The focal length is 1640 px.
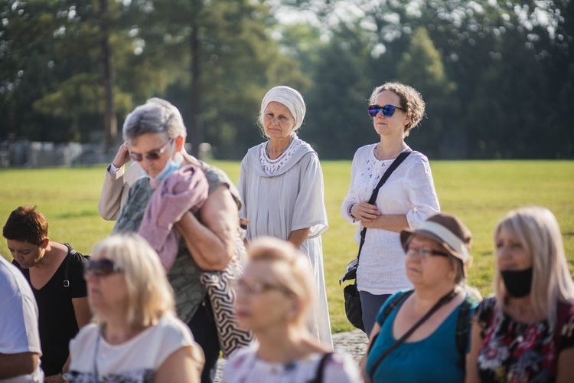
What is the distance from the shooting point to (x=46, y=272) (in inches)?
404

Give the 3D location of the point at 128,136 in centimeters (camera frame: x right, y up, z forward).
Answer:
(-72, 25, 752)

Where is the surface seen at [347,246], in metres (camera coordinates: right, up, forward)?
(1.23, -1.11, 33.28)

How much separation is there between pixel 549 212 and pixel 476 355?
705 mm

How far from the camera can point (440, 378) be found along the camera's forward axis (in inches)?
288

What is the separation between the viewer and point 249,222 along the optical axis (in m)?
11.0

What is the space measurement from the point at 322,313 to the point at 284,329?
5.30 meters

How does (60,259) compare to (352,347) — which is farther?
(352,347)

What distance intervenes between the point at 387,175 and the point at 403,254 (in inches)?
21.3

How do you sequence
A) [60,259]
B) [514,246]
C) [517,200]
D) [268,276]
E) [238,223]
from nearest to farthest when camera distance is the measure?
[268,276], [514,246], [238,223], [60,259], [517,200]

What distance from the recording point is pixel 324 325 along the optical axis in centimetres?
1111

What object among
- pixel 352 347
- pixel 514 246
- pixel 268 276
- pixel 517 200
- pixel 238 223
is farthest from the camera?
pixel 517 200

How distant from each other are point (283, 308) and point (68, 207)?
138 ft

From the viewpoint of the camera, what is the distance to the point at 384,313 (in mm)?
7969

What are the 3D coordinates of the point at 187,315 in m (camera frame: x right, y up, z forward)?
(-0.48, -0.60, 7.92)

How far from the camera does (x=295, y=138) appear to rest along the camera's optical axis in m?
11.2

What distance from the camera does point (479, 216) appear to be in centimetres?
4328

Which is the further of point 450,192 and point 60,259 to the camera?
point 450,192

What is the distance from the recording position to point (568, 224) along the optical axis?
1480 inches

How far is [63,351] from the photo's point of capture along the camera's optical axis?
10422mm

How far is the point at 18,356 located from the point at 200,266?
3.74 feet

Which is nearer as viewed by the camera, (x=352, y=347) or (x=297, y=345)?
(x=297, y=345)

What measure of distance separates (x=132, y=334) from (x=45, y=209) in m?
39.7
